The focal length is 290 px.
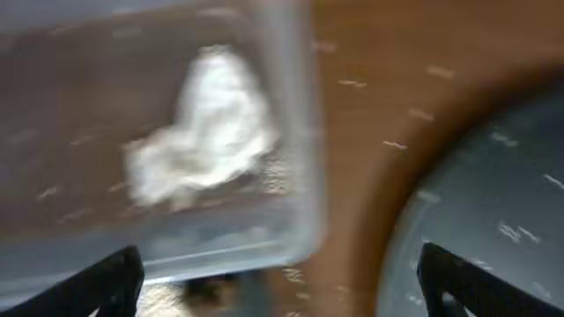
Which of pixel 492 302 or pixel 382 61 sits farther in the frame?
pixel 382 61

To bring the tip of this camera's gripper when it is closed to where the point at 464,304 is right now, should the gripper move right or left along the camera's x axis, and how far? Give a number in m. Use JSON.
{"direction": "right", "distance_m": 0.048}

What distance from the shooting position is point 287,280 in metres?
0.246

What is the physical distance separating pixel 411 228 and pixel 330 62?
0.153 meters

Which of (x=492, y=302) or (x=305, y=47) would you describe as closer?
(x=492, y=302)

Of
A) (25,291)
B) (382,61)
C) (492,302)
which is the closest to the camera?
(492,302)

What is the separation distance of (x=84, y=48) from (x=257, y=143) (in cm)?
16.8

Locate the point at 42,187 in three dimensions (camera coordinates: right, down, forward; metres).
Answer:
(-0.213, 0.026, 0.251)

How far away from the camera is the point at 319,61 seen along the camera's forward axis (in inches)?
9.20

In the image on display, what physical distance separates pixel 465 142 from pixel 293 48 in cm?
16.0

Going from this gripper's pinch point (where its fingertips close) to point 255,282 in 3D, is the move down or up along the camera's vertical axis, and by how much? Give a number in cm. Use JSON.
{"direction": "down", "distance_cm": 7.3}

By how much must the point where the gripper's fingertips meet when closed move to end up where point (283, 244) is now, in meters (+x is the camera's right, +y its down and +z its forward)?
(0.002, 0.039, 0.149)

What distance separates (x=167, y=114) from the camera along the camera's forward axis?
24.1 cm

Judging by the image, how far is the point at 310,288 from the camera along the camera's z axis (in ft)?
0.807

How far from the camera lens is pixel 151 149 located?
0.243 metres

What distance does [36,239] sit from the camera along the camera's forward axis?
9.95 inches

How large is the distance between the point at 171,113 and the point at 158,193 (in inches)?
2.74

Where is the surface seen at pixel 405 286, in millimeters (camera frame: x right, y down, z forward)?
(104, 108, 239)

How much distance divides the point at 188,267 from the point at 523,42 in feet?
1.093

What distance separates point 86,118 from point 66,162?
0.143 feet

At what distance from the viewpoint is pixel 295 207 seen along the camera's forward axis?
0.241 meters

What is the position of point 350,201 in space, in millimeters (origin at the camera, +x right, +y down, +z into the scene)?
(57, 35, 240)

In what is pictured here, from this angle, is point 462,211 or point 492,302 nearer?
point 492,302

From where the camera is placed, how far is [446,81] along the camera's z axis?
0.231 meters

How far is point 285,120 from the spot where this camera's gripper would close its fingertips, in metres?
0.156

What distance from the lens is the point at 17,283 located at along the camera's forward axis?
0.837 ft

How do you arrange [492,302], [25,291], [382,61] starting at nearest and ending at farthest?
1. [492,302]
2. [382,61]
3. [25,291]
